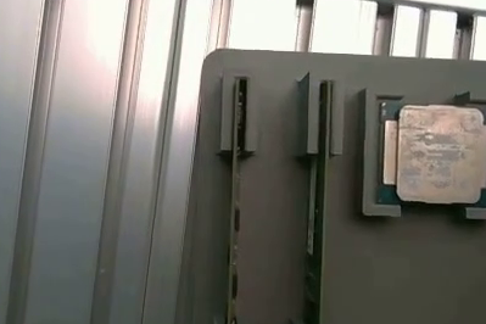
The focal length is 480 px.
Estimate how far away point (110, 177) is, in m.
0.230
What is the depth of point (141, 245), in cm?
22.9
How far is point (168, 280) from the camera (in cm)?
22.9
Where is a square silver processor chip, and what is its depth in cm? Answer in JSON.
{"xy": [443, 141], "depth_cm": 21.3}
